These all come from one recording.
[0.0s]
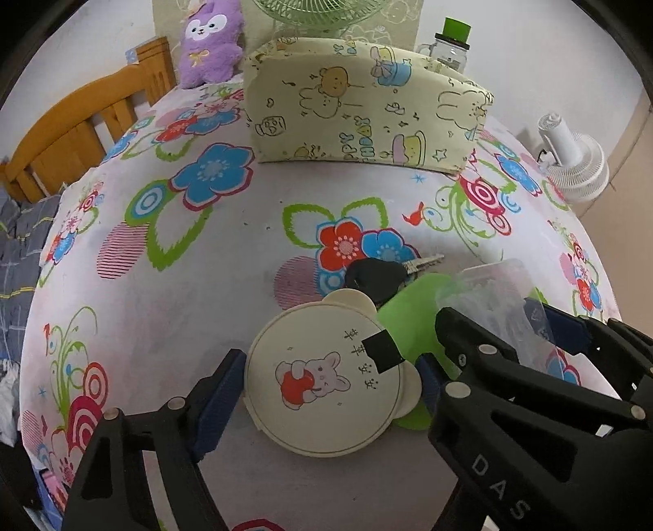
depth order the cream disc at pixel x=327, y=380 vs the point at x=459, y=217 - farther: The point at x=459, y=217
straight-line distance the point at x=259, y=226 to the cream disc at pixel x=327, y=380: 11 cm
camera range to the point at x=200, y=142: 22 cm
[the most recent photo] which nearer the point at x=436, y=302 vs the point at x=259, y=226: The point at x=436, y=302
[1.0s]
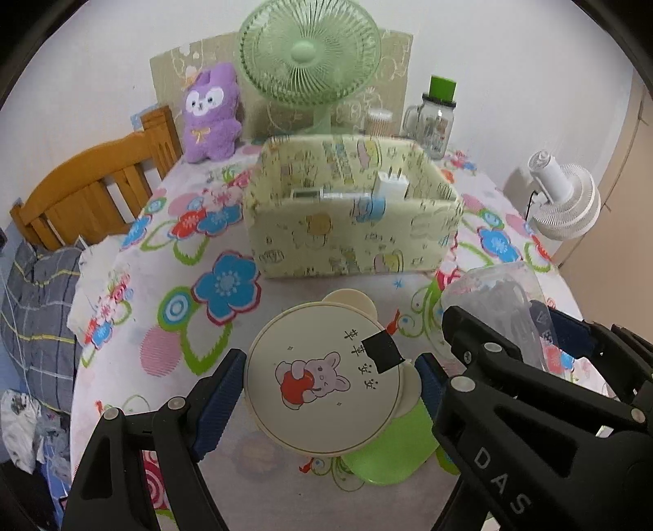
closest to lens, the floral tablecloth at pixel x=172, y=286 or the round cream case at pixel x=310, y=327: The round cream case
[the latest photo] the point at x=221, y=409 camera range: 8 cm
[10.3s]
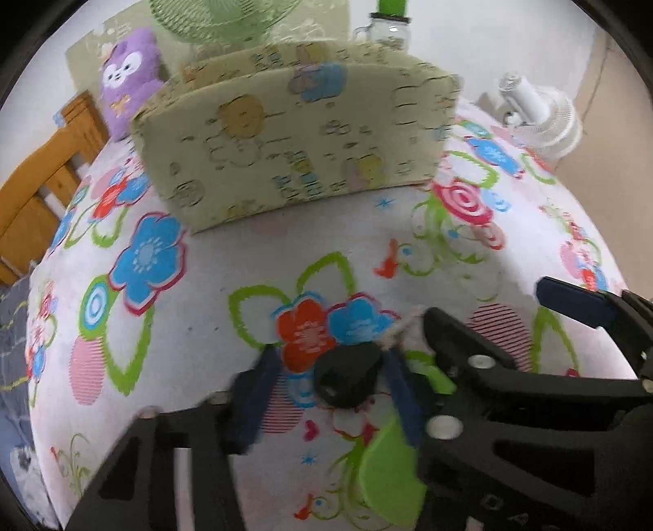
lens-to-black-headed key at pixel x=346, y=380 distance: 11 cm
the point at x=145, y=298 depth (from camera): 14 cm
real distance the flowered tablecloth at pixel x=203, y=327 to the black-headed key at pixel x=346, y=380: 9 cm
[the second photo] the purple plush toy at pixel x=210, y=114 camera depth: 37 cm
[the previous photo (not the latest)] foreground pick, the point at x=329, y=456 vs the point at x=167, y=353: The point at x=329, y=456
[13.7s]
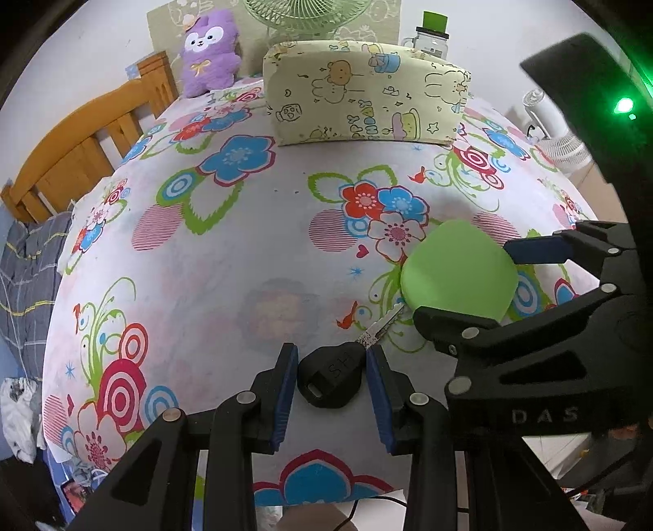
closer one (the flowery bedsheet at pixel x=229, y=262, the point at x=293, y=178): The flowery bedsheet at pixel x=229, y=262
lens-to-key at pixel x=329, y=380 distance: 11 cm
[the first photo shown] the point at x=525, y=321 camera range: 11 cm
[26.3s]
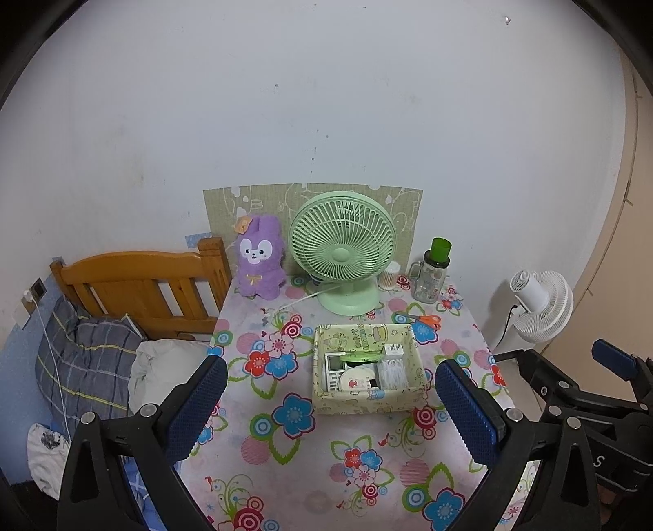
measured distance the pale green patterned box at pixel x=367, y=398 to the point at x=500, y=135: 76 cm
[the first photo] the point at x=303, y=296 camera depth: 14 cm
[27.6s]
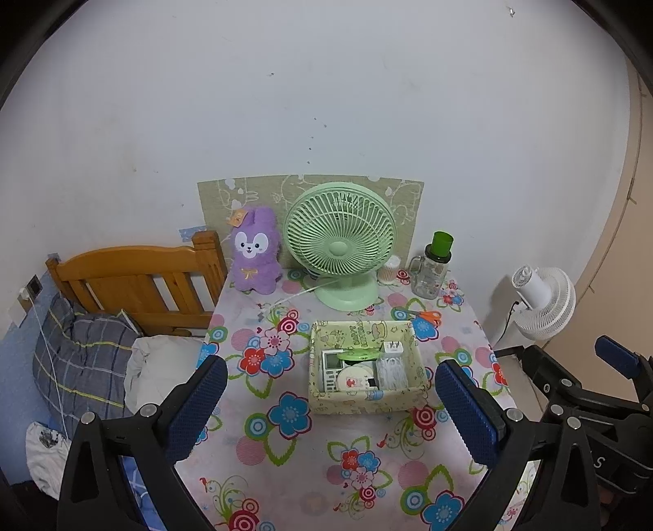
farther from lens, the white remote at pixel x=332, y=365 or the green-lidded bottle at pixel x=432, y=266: The green-lidded bottle
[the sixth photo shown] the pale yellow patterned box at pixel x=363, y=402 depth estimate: 37 cm
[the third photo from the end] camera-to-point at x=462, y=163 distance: 22 cm
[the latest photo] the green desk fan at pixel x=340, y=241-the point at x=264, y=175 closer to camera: The green desk fan at pixel x=340, y=241
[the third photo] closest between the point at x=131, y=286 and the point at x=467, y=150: The point at x=131, y=286
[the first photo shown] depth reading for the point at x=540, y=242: 19 cm
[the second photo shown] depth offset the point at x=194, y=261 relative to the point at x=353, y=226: 8 cm
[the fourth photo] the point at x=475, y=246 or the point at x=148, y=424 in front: The point at x=148, y=424
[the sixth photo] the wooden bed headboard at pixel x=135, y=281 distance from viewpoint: 70 cm
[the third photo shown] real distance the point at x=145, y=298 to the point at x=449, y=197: 24 cm
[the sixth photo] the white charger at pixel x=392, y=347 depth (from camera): 49 cm
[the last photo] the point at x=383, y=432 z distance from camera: 40 cm
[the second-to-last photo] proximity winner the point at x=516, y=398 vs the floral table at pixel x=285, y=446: The floral table at pixel x=285, y=446
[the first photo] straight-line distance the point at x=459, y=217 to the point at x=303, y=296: 15 cm
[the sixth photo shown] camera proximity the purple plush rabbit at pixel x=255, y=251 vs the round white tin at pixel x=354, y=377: The round white tin
